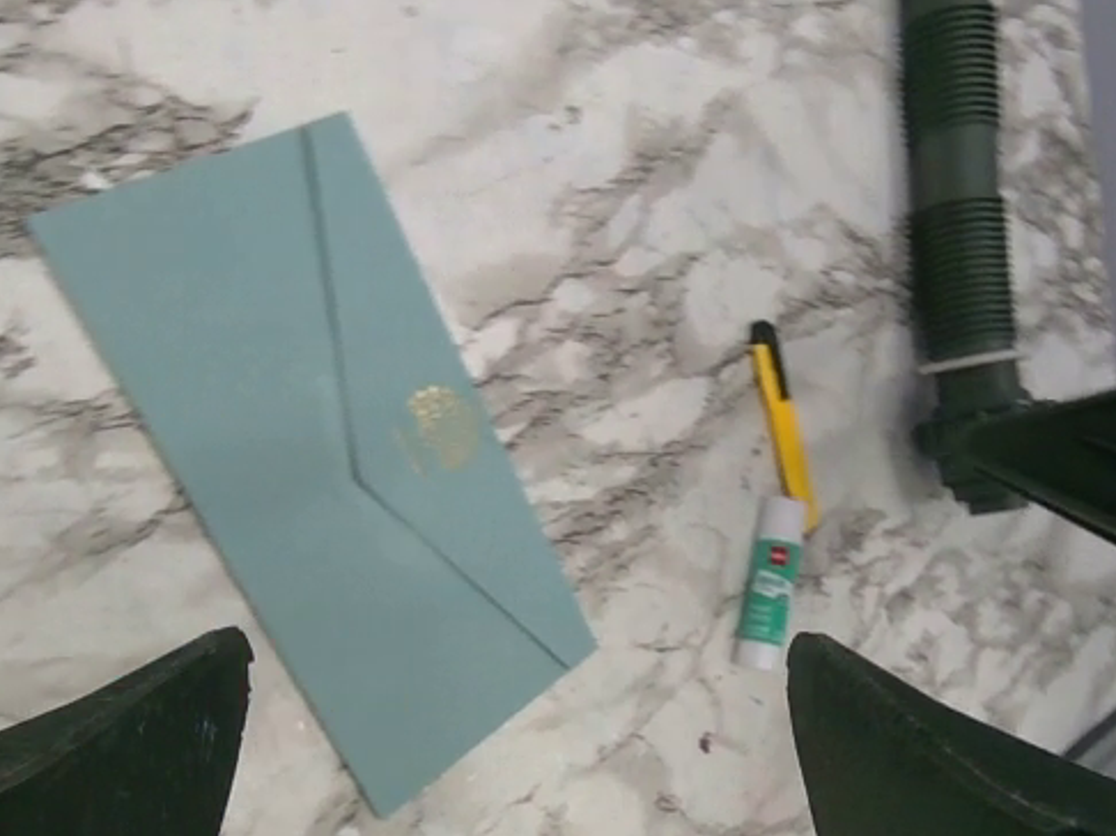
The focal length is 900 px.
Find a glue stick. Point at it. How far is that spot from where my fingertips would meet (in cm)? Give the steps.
Where the fingertips would meet: at (518, 653), depth ~ 14.9 cm
Glue stick: at (784, 517), depth ~ 43.0 cm
Forward = object depth - fingertip depth = 43.0 - 14.9 = 28.1 cm
Right of the fingertips ~ 11.4 cm
Down from the fingertips ~ -2.9 cm
Straight-line distance = sqrt(forward**2 + right**2 + down**2) = sqrt(28.1**2 + 11.4**2 + (-2.9)**2) = 30.5 cm
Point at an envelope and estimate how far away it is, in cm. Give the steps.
Position in the image: (246, 288)
Edge pixels: (184, 163), (474, 744)
Size in the image = sqrt((474 - 184)**2 + (744 - 163)**2) = 649 px
Real size ~ 22.1 cm
Distance from the camera = focal length * real size / size in the image = 900 * 22.1 / 649 = 30.6 cm
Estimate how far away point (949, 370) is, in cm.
47.0
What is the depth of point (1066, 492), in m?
0.31
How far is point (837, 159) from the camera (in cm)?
46.1
